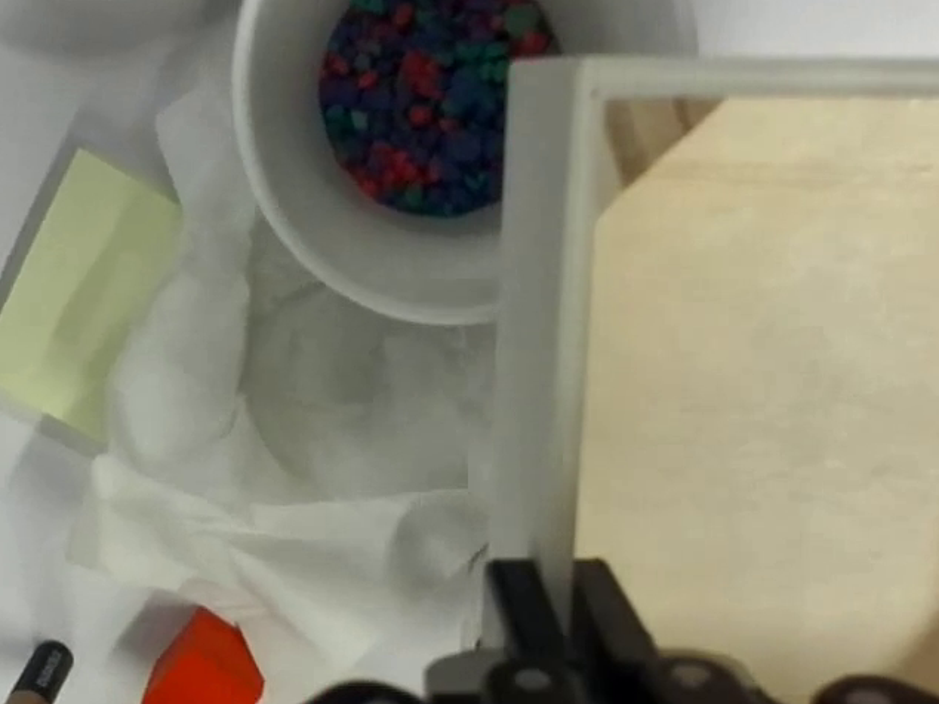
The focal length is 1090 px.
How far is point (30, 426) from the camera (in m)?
0.339
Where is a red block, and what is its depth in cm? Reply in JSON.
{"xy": [208, 682], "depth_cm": 33.9}
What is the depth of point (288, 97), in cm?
24.7
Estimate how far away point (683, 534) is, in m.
0.223
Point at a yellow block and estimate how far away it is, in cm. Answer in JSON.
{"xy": [76, 292], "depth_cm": 31.6}
